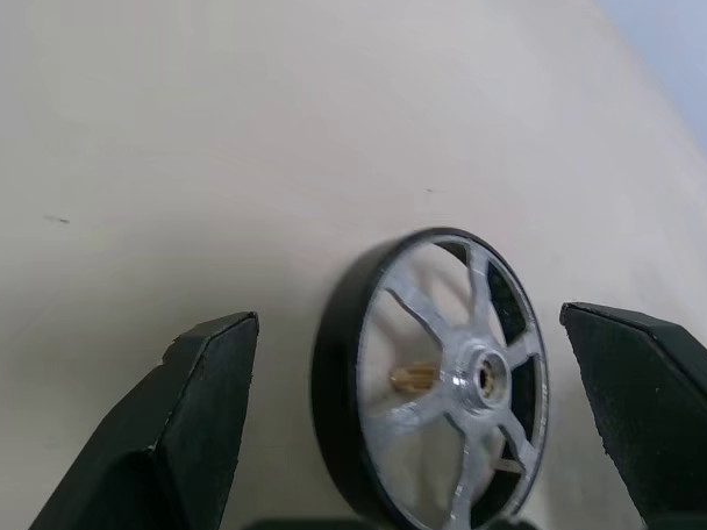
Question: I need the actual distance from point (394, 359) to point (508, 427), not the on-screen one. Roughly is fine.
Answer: approximately 38 millimetres

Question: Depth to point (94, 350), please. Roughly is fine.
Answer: approximately 90 millimetres

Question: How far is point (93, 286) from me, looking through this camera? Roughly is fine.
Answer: approximately 96 millimetres

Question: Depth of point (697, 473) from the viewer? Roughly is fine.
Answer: approximately 61 millimetres

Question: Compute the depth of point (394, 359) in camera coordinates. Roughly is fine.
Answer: approximately 128 millimetres

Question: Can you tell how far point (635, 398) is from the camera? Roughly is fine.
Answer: approximately 75 millimetres

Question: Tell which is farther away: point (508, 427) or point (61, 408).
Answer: point (508, 427)

